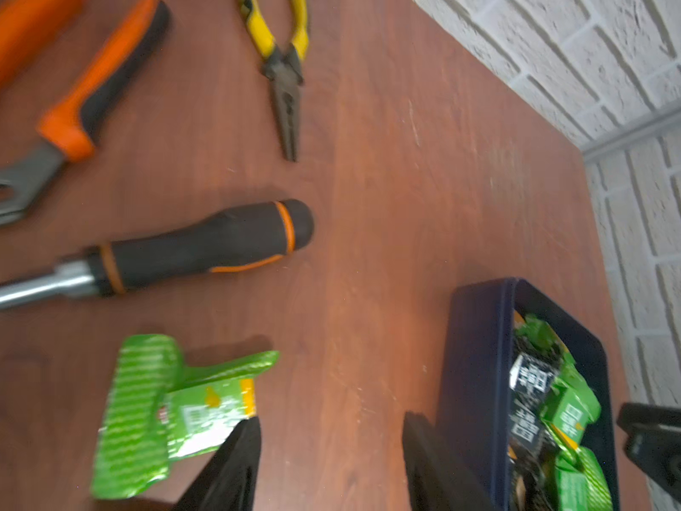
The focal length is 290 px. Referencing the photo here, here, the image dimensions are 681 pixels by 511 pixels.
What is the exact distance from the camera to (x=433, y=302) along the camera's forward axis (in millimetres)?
275

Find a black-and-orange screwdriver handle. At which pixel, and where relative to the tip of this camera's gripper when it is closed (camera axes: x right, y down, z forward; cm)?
(197, 252), offset (-7.3, -5.4, 5.4)

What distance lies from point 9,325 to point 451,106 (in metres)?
0.44

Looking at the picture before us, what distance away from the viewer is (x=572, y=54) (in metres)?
0.48

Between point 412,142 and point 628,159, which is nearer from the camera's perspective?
point 412,142

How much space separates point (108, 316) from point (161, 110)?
12.2 cm

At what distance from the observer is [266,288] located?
19.1cm

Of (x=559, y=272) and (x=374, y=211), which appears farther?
(x=559, y=272)

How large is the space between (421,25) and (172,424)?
1.560 ft

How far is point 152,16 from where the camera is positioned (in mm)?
168

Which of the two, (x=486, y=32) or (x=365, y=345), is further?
(x=486, y=32)

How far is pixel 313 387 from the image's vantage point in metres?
0.19

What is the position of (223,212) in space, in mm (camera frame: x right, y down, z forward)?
(-66, -22, 159)

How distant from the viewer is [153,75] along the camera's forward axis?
183 millimetres

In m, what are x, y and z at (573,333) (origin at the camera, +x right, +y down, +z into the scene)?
(0.254, 0.080, 0.316)

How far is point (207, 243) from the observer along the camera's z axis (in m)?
0.15

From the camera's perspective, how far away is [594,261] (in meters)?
0.54

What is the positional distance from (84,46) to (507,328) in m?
0.34
